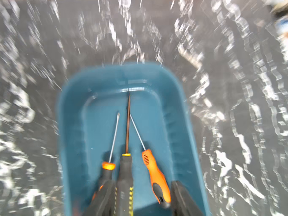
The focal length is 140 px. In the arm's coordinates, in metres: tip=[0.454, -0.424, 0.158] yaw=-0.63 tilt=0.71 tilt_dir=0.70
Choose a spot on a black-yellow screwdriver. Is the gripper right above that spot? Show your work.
Black-yellow screwdriver: at (124, 193)
Going straight down, the gripper lands at: (128, 163)
Error right in the image ≈ -0.004 m
Error up in the image ≈ -0.037 m
Image right, in the arm's axes = (cos(yaw), sin(yaw)) = (cos(-0.63), sin(-0.63)) = (0.808, -0.589)
Image up, in the arm's axes = (-sin(yaw), cos(yaw)) = (0.589, 0.808)
Move = error right × image right + error up × image up = -0.004 × (0.808, -0.589) + (-0.037) × (0.589, 0.808) = (-0.025, -0.028) m
Target = tip + move = (0.454, -0.424) + (-0.025, -0.028) = (0.429, -0.452) m
Distance to move = √((-0.025)² + (-0.028)²) = 0.038 m
Lined up (within 0.02 m)? 0.038 ≥ 0.02, so no
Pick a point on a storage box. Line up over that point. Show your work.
Storage box: at (178, 125)
Going straight down, the gripper lands at: (128, 163)
Error right in the image ≈ 0.076 m
Error up in the image ≈ 0.052 m
Image right, in the arm's axes = (cos(yaw), sin(yaw)) = (cos(-0.63), sin(-0.63)) = (0.808, -0.589)
Image up, in the arm's axes = (-sin(yaw), cos(yaw)) = (0.589, 0.808)
Move = error right × image right + error up × image up = 0.076 × (0.808, -0.589) + 0.052 × (0.589, 0.808) = (0.092, -0.003) m
Target = tip + move = (0.454, -0.424) + (0.092, -0.003) = (0.546, -0.427) m
Distance to move = √(0.092² + (-0.003)²) = 0.092 m
Already lined up (within 0.02 m)? 0.092 ≥ 0.02, so no
